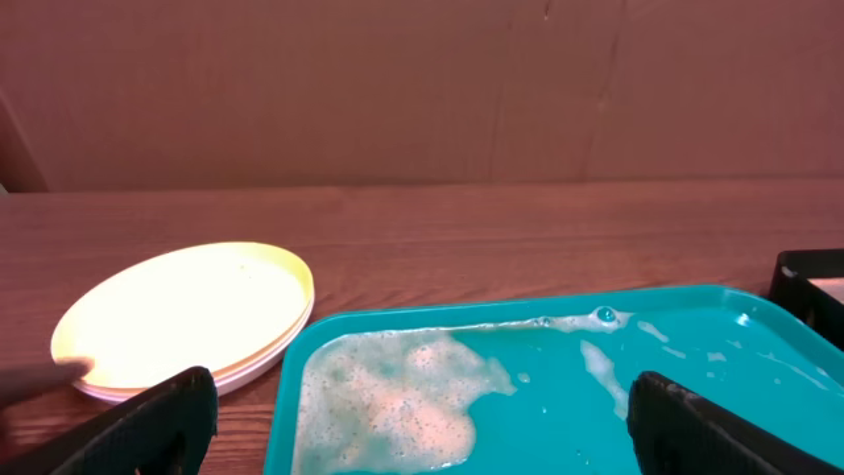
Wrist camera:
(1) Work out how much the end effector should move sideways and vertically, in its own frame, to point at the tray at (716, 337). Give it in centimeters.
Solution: 24.2 centimeters to the right, then 15.6 centimeters down
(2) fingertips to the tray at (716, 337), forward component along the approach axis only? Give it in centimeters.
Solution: 21.0 centimeters
